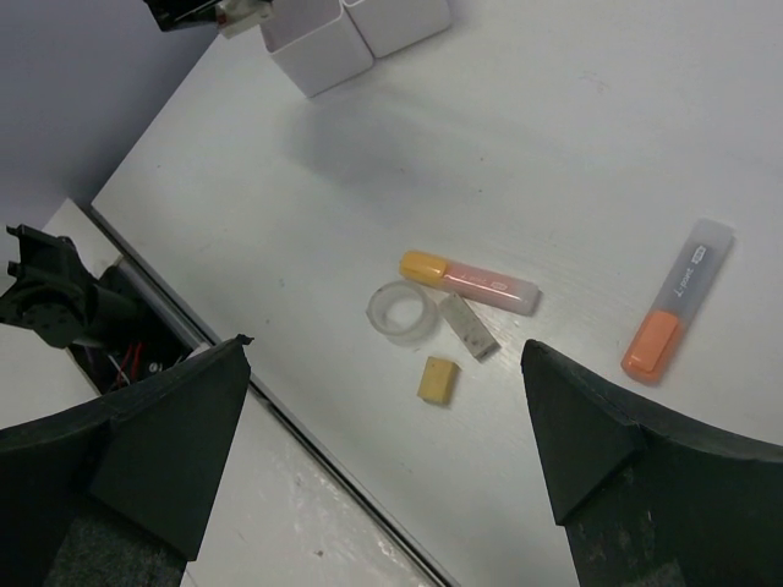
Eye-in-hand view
- grip width for the pink marker at pixel (491, 287): 24 mm
- direct distance the orange marker at pixel (691, 275)–the pink marker at pixel (491, 287): 134 mm
- approx. length of the pink marker at pixel (491, 287): 116 mm
- the pink marker at pixel (491, 287) or the orange marker at pixel (691, 275) nearer camera: The orange marker
